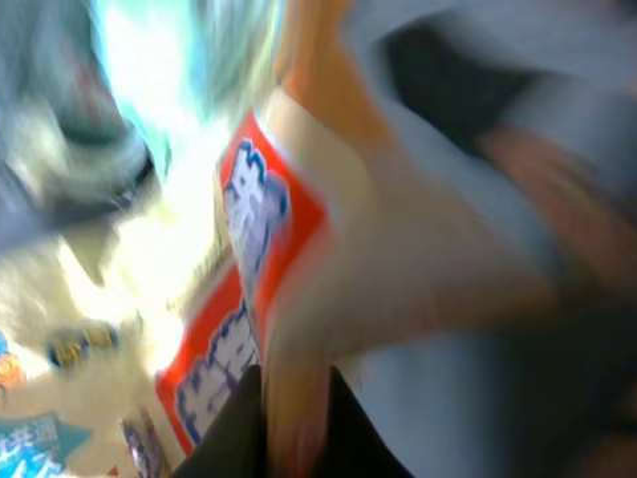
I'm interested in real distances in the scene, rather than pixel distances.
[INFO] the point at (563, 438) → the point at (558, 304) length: 4.8cm
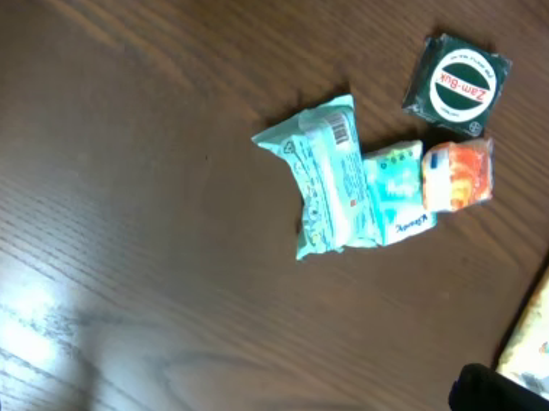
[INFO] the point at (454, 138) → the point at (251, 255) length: 20.1cm
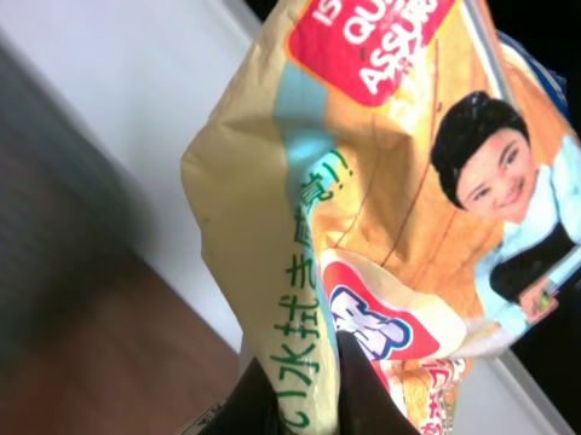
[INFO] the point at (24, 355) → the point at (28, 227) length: 17.0cm
